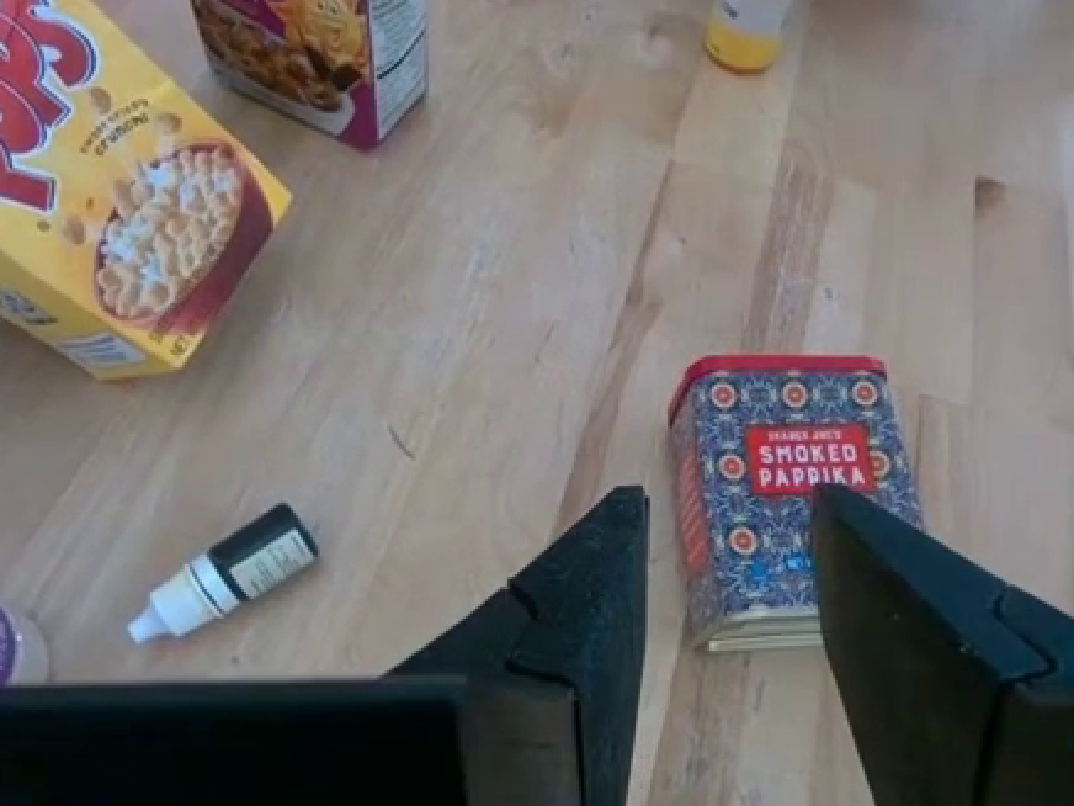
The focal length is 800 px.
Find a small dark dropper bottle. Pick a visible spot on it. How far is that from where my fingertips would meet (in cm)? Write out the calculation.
Where the fingertips would meet: pixel (723, 512), depth ≈ 11.0 cm
Small dark dropper bottle: pixel (220, 573), depth ≈ 21.2 cm
Ahead = object depth - fingertip depth = 21.2 - 11.0 = 10.2 cm
Right of the fingertips ≈ -12.5 cm
Down from the fingertips ≈ 3.4 cm
Straight-line distance = √(ahead² + right² + down²) = √(10.2² + (-12.5)² + 3.4²) = 16.5 cm
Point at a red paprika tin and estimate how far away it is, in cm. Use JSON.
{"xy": [791, 494], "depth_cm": 22.8}
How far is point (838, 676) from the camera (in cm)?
9.4
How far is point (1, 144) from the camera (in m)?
0.19
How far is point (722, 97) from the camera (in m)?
0.37
